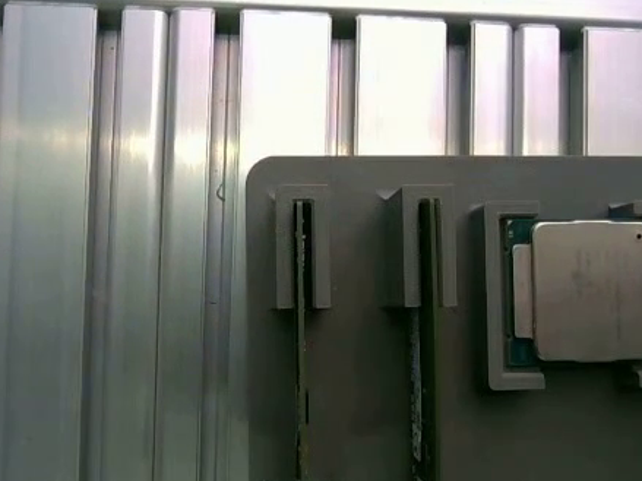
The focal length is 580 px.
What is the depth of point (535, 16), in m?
0.20
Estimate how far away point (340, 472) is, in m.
0.18
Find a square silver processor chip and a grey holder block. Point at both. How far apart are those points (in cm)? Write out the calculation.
Square silver processor chip: at (594, 265), depth ≈ 17.4 cm
Grey holder block: at (405, 201), depth ≈ 16.5 cm
Offset in the image plane ≈ 6.2 cm
Depth offset = 17.4 − 16.5 = 0.9 cm
Straight-line distance = √(offset in the image plane² + depth offset²) = √(6.2² + 0.9²) = 6.3 cm
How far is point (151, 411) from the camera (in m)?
0.19
